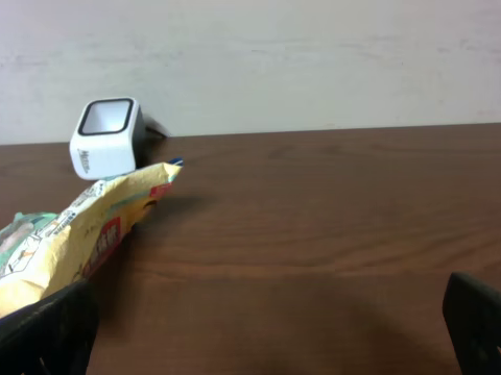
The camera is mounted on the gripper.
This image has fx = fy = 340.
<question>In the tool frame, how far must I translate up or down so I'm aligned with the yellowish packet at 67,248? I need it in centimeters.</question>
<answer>Down by 7cm.</answer>
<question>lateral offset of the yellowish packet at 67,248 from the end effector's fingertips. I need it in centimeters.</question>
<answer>Left by 15cm.</answer>
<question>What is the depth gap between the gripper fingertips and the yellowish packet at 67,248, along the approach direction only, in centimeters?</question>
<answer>Roughly 13cm.</answer>
